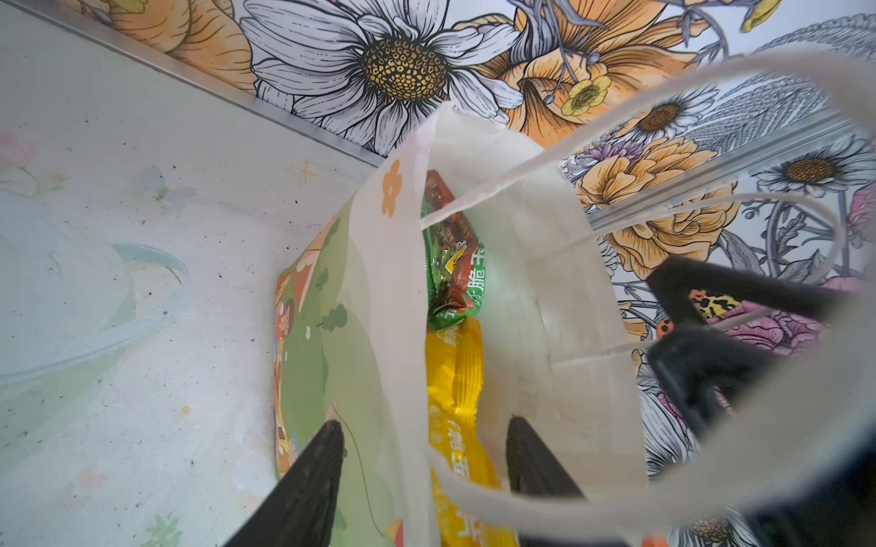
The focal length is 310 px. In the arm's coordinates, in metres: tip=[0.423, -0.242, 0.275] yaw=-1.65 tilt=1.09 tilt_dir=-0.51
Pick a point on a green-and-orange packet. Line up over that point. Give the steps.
Green-and-orange packet: at (455, 265)
Where the gripper would land: (243, 436)
Error right in the picture: about 0.085 m
Error up in the picture: about 0.110 m
Picture right, in the arm's axes = (cos(yaw), sin(yaw)) = (cos(-1.65), sin(-1.65)) = (-0.079, -0.997)
Picture up, in the arm's axes = (-sin(yaw), cos(yaw)) = (0.997, -0.079)
Move = error right * picture right + error up * picture up = 0.085 * (-0.079, -0.997) + 0.110 * (0.997, -0.079) = (0.103, -0.093) m
Goal = tip + move = (0.423, -0.242) + (0.103, -0.093) = (0.526, -0.335) m
Distance to move = sqrt(0.103^2 + (-0.093)^2) = 0.139 m
Already lined up (within 0.02 m)? 0.139 >= 0.02, so no
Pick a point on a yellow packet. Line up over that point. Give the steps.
Yellow packet: at (452, 379)
Where the gripper would land: (243, 436)
Error right in the picture: about 0.054 m
Error up in the picture: about 0.026 m
Picture right, in the arm's axes = (cos(yaw), sin(yaw)) = (cos(-1.65), sin(-1.65)) = (-0.079, -0.997)
Picture up, in the arm's axes = (-sin(yaw), cos(yaw)) = (0.997, -0.079)
Move = error right * picture right + error up * picture up = 0.054 * (-0.079, -0.997) + 0.026 * (0.997, -0.079) = (0.022, -0.056) m
Goal = tip + move = (0.423, -0.242) + (0.022, -0.056) = (0.445, -0.298) m
Distance to move = sqrt(0.022^2 + (-0.056)^2) = 0.060 m
Already lined up (within 0.02 m)? 0.060 >= 0.02, so no
